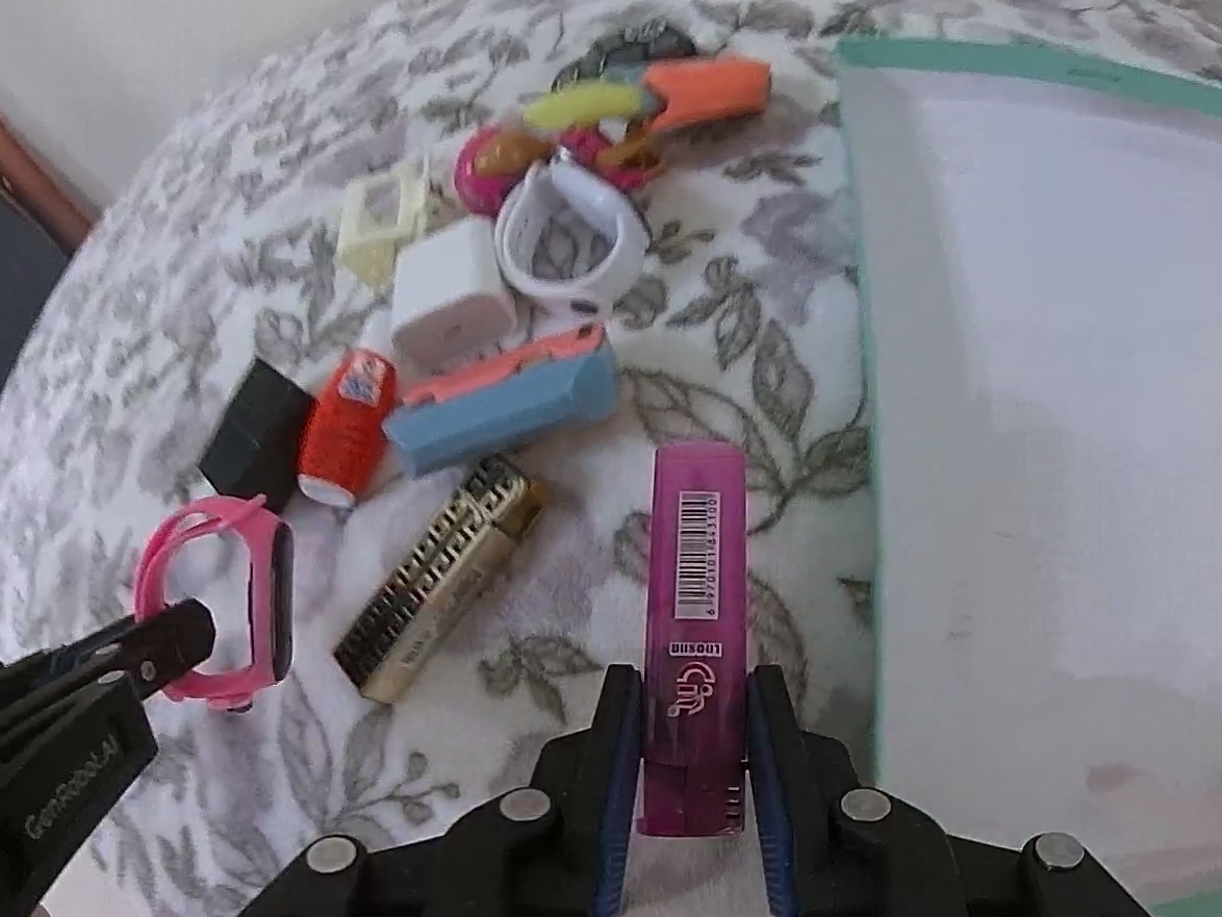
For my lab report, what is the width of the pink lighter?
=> around 1.9 cm
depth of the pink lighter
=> around 12.4 cm
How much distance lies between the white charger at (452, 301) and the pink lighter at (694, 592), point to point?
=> around 13.2 cm
